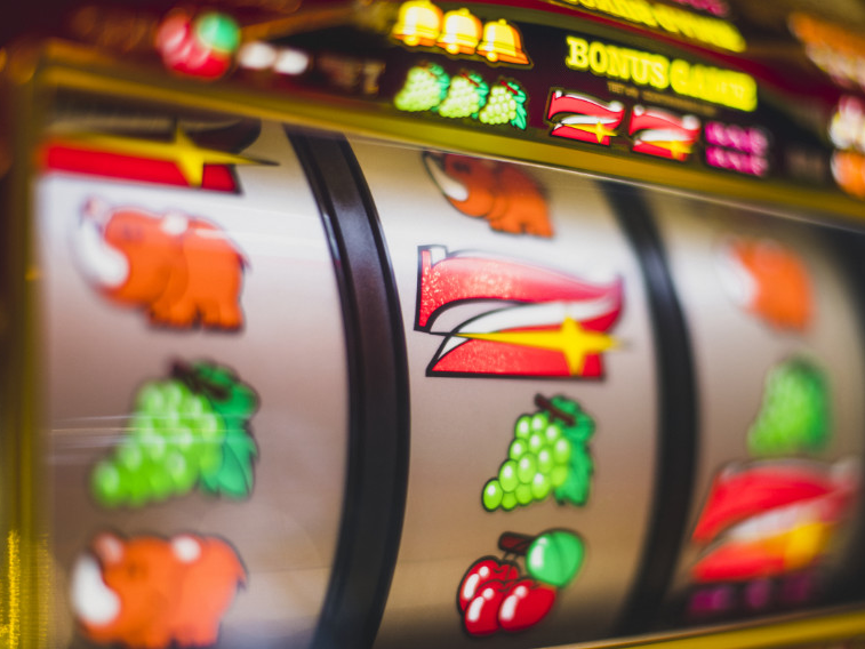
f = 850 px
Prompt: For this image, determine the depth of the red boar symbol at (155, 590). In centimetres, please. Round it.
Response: 20 centimetres

